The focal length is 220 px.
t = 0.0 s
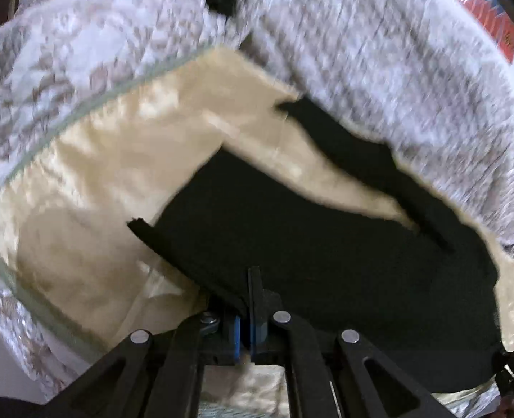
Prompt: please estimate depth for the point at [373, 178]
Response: About 276 mm.

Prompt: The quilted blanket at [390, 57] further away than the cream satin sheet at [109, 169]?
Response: yes

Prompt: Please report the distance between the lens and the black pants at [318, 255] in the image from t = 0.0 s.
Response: 169 mm, roughly.

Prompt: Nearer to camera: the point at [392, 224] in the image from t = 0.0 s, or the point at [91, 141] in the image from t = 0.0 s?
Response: The point at [91, 141] in the image from t = 0.0 s is the nearer one.

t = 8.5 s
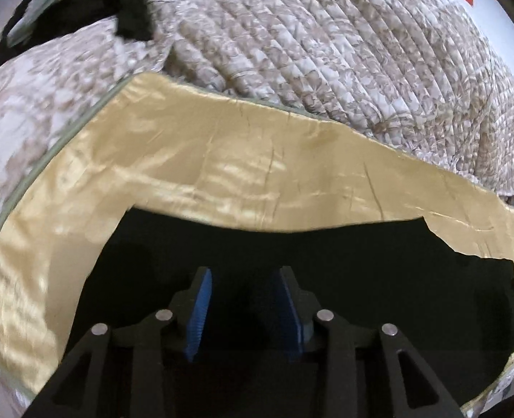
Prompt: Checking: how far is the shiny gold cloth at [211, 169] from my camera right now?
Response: It's roughly 231 mm from the lens.

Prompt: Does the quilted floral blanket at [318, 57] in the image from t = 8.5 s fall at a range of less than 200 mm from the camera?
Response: no

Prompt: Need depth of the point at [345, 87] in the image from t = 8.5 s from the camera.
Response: It's roughly 357 mm from the lens.

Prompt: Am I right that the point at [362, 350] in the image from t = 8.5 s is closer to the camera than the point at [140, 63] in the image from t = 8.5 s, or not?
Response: yes

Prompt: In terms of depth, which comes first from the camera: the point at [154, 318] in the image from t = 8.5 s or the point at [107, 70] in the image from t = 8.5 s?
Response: The closer one is the point at [154, 318] in the image from t = 8.5 s.

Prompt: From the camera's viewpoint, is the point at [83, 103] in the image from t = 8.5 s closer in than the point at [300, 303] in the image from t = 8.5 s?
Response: no

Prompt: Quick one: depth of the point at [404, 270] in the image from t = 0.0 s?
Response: 194 mm or so.

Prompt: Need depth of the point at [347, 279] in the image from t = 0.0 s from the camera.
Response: 163 mm.

